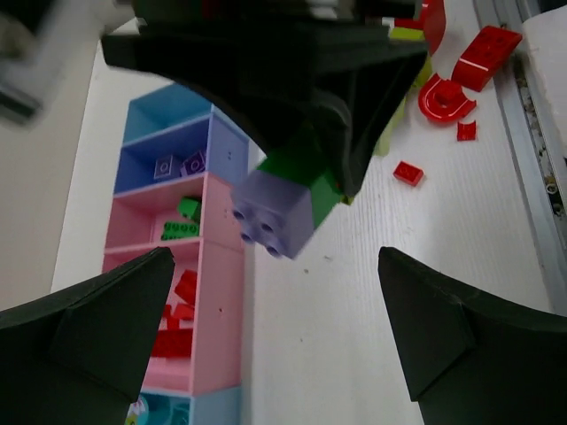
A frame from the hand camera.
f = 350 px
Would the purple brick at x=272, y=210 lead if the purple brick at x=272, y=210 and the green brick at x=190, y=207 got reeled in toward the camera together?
Yes.

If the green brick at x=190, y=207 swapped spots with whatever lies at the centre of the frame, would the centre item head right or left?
Left.

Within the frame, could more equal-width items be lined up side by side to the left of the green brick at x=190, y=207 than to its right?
No.

